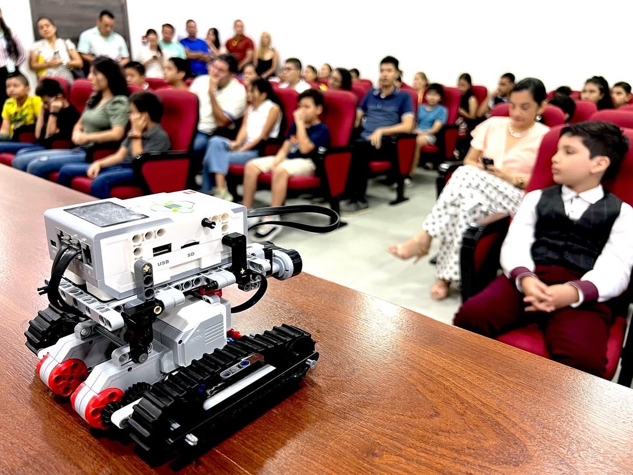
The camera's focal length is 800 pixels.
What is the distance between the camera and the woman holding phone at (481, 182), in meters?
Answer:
3.75 metres
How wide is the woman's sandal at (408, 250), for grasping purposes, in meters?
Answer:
0.09 metres
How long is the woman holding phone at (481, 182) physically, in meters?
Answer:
1.13 metres
